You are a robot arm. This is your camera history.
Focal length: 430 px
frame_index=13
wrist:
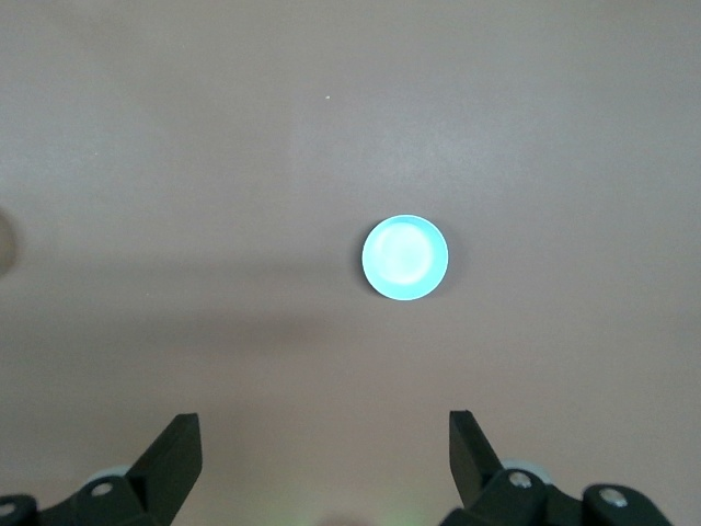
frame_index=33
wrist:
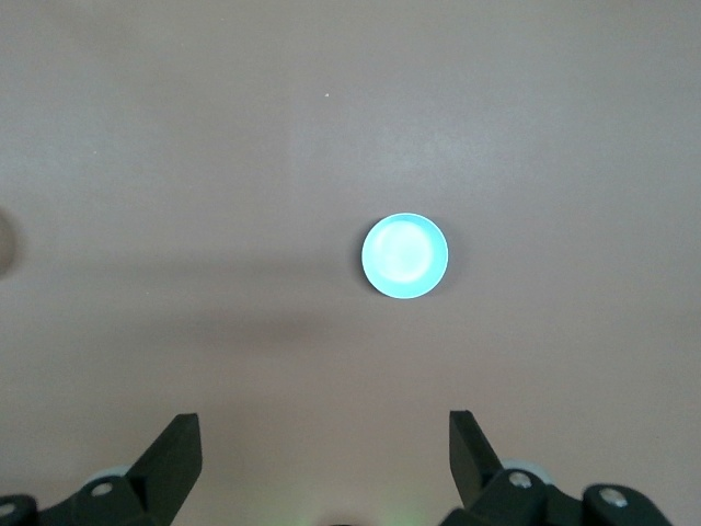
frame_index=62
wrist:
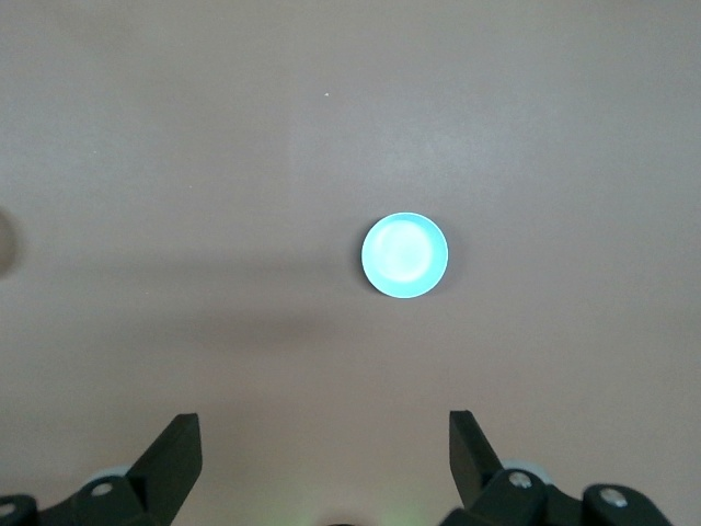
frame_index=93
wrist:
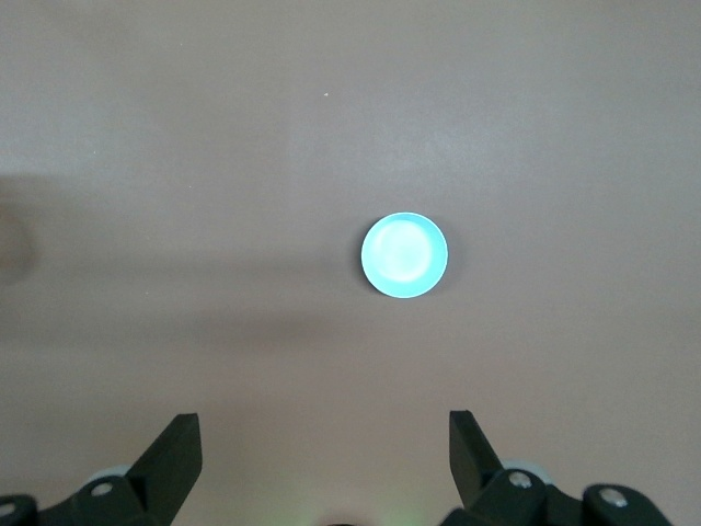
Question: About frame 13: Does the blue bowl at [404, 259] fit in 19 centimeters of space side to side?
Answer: yes

